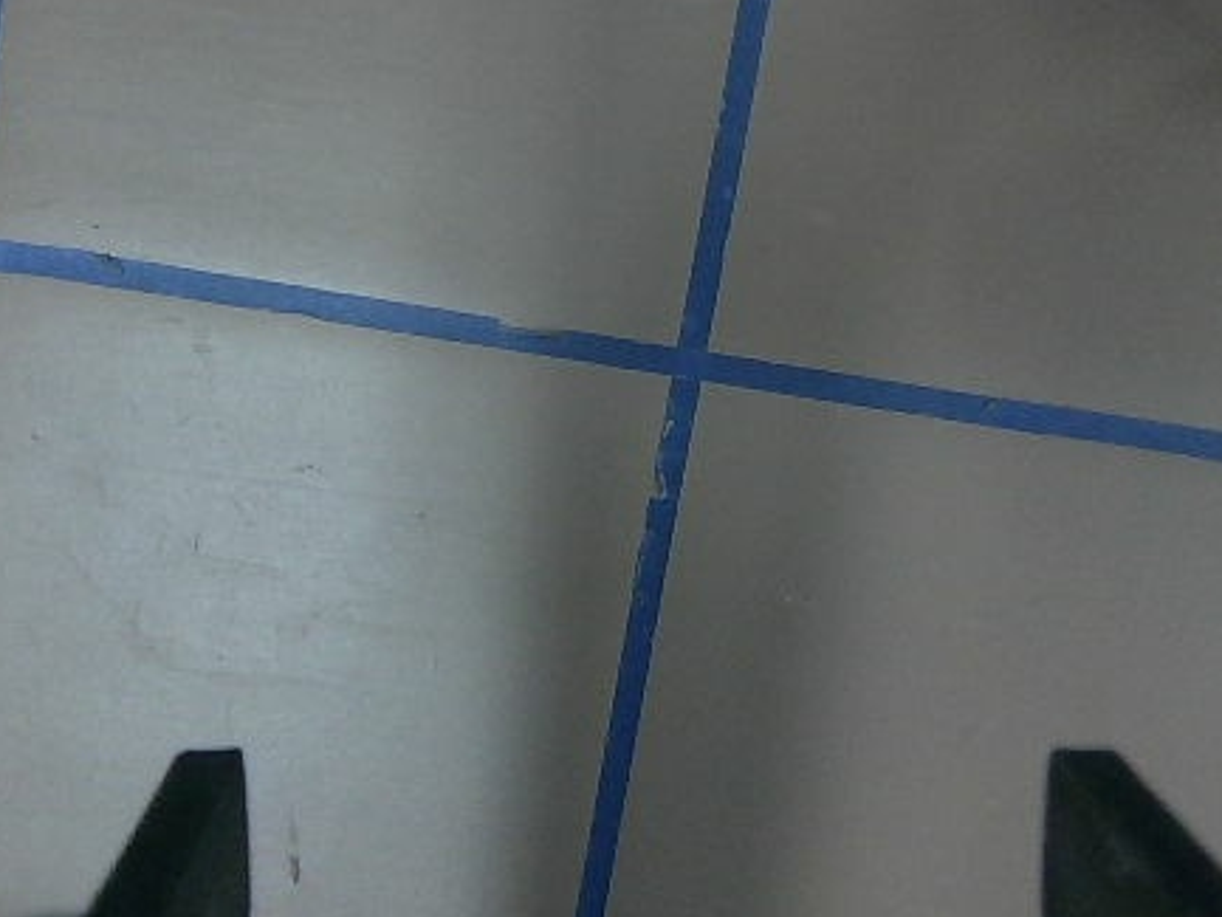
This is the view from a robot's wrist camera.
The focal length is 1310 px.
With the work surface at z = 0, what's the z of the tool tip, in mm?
The tips are 278 mm up.

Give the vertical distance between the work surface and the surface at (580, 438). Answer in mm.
It's 0 mm up.

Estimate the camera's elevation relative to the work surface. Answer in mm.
The camera is at 430 mm.

